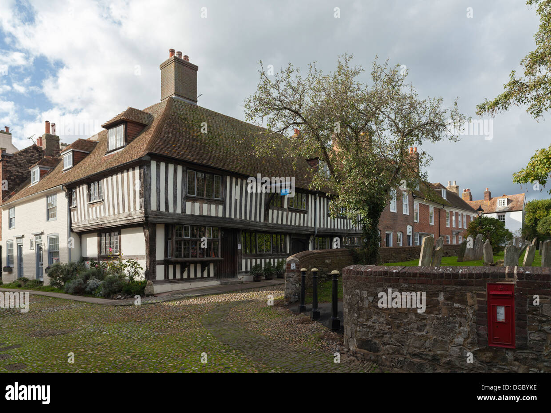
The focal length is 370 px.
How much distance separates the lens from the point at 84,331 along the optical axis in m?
8.00

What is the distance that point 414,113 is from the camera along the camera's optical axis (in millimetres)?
15422

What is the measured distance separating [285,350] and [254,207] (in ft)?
39.4

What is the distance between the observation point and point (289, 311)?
969 centimetres

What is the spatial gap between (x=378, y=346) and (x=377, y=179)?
10089 mm

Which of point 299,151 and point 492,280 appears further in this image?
point 299,151

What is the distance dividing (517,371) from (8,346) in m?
8.17

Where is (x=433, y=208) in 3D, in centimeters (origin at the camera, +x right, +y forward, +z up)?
(1588, 3722, -17)

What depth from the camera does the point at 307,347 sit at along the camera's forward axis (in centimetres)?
645

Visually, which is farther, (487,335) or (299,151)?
(299,151)

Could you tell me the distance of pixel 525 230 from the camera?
47826 millimetres

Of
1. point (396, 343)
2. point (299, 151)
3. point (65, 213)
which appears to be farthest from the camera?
point (65, 213)

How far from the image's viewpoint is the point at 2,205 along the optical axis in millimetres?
23990

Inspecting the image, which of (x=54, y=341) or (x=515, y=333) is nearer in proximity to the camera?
(x=515, y=333)

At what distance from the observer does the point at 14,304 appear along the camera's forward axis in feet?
40.8

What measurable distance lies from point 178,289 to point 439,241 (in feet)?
32.8

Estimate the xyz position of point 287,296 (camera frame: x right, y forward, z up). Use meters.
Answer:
(0.35, 10.87, -2.64)

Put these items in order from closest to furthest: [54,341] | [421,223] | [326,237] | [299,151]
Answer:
[54,341]
[299,151]
[326,237]
[421,223]

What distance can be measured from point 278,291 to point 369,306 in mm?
8612

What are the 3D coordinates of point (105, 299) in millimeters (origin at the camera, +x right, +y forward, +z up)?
(-6086, 13124, -3307)

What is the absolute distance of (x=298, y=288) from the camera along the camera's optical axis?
11.1 m

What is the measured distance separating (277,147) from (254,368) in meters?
12.2
